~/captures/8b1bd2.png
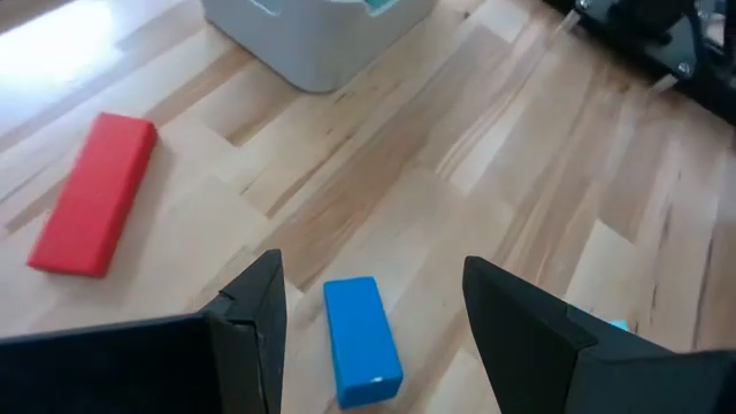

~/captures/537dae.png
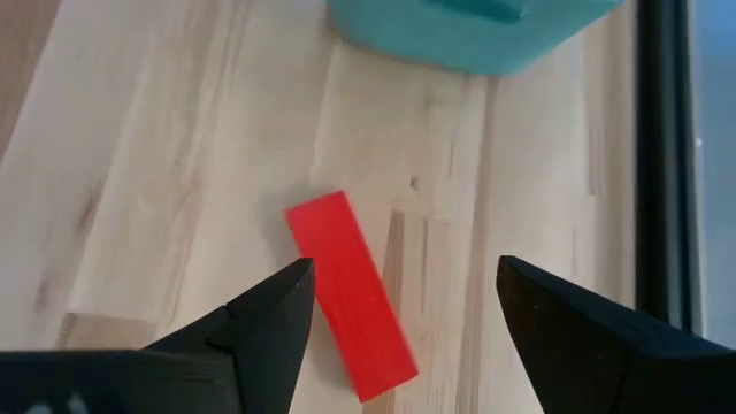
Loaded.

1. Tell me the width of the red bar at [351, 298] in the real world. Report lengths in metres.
The red bar at [351, 298] is roughly 0.031 meters across.
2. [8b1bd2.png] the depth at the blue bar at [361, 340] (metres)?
The scene depth at the blue bar at [361, 340] is 0.186 meters.
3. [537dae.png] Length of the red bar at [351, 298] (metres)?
In the real world, the longest dimension of the red bar at [351, 298] is about 0.090 meters.
